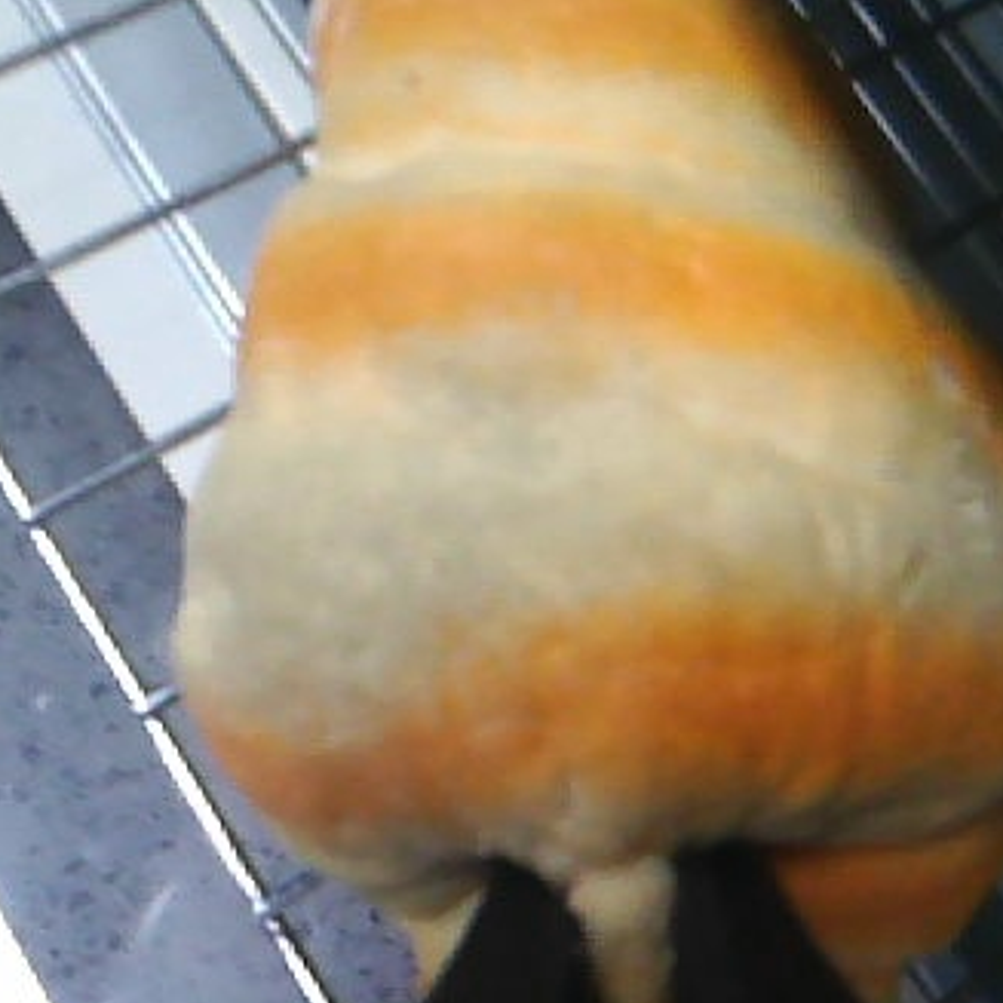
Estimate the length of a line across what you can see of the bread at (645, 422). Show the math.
Real span ≈ 7.0 cm
Opposite edges: (178, 668), (922, 277)
Apparent span = √((922 - 178)² + (668 - 277)²) = 840 px
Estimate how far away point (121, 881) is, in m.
0.209
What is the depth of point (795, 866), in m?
0.119
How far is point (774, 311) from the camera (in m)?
0.119
